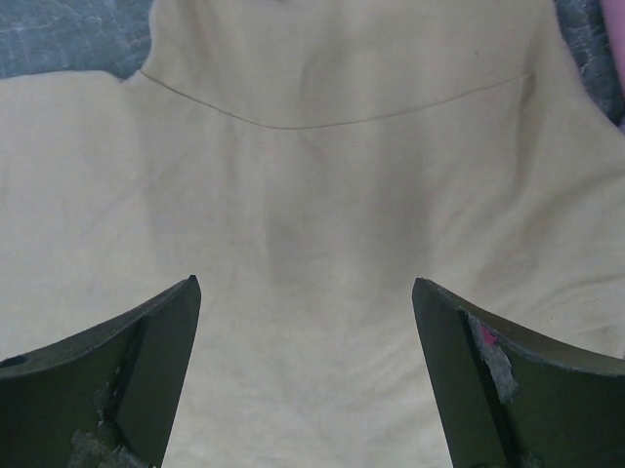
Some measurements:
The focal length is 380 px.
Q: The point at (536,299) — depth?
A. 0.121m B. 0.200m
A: B. 0.200m
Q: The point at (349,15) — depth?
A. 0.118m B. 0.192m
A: B. 0.192m
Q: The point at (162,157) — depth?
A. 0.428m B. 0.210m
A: B. 0.210m
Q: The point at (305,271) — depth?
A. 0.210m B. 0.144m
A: A. 0.210m
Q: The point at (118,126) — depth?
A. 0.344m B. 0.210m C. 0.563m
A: B. 0.210m
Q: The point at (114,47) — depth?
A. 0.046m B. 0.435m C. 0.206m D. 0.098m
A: C. 0.206m
